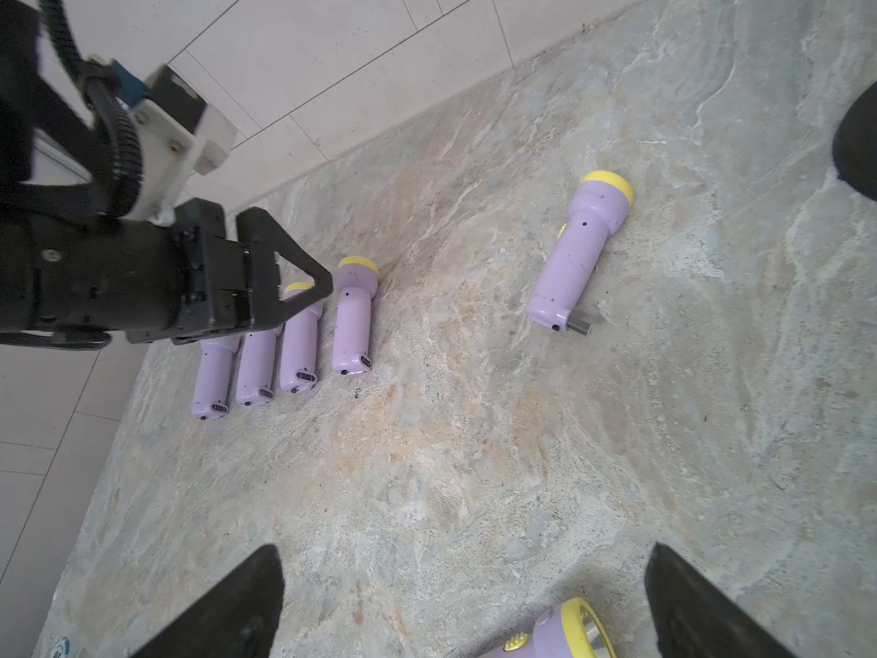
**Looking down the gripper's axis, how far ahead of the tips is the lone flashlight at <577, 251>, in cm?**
23.8 centimetres.

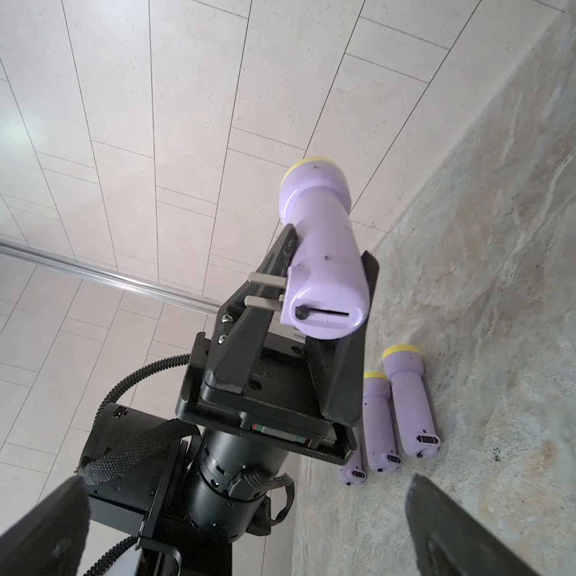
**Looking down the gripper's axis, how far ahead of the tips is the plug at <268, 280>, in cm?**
7.5 centimetres.

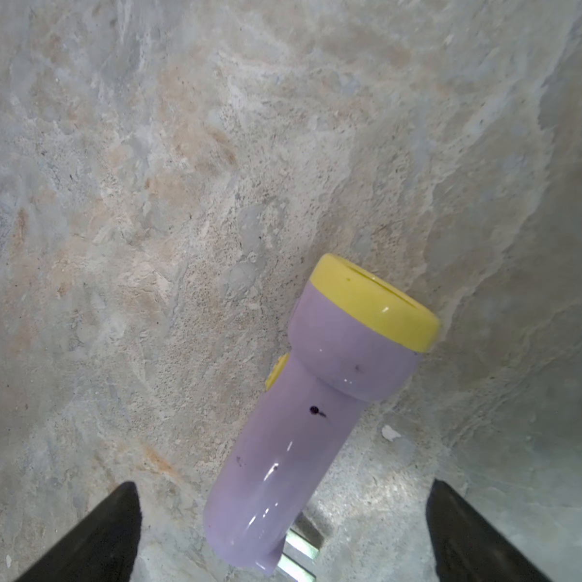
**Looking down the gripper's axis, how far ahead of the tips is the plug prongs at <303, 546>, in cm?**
2.8 centimetres.

